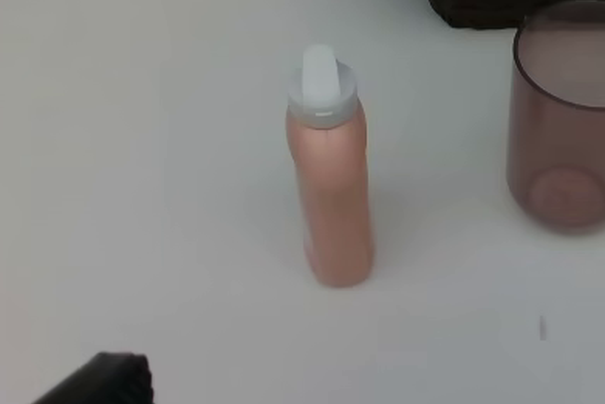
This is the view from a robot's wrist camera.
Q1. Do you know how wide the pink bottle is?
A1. about 2.9cm

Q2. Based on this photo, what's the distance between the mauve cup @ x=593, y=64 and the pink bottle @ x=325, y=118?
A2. about 13.9cm

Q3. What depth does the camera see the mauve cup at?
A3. about 44.0cm

